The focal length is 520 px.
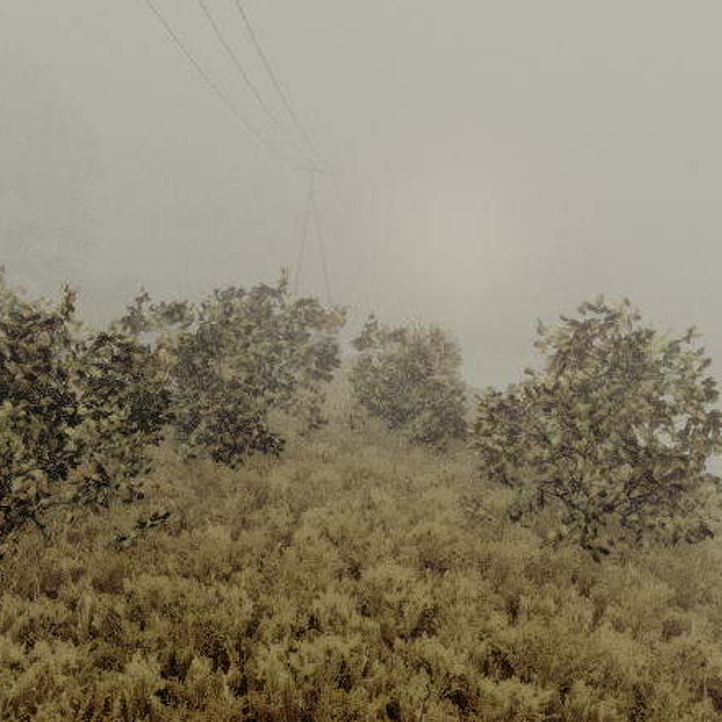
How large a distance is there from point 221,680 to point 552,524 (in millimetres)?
5881

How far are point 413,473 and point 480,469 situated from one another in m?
1.30

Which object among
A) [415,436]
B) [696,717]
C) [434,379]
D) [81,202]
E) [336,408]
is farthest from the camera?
[81,202]

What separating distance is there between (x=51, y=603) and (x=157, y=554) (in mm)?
1387

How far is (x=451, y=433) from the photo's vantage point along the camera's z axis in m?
12.0

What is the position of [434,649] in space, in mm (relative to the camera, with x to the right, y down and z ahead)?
(688, 2687, 4661)

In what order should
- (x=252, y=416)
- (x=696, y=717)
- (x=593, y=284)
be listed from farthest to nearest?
1. (x=593, y=284)
2. (x=252, y=416)
3. (x=696, y=717)

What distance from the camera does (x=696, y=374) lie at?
267 inches

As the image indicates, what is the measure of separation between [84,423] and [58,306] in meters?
1.25

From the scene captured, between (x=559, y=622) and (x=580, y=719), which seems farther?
(x=559, y=622)

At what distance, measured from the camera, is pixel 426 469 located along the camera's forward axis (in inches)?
394

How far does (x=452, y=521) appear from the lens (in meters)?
7.77

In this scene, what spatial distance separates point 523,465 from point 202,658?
8.19 metres

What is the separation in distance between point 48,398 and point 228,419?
4.29 m

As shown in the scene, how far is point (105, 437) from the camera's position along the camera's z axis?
19.7 feet

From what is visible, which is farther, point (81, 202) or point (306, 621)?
point (81, 202)

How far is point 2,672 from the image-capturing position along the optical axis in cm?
422

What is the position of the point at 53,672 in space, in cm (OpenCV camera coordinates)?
(-239, 244, 397)

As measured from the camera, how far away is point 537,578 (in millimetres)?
6817

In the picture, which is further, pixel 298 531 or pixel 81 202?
pixel 81 202

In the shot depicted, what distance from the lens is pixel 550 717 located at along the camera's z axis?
448 cm

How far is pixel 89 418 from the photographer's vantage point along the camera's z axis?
582 centimetres
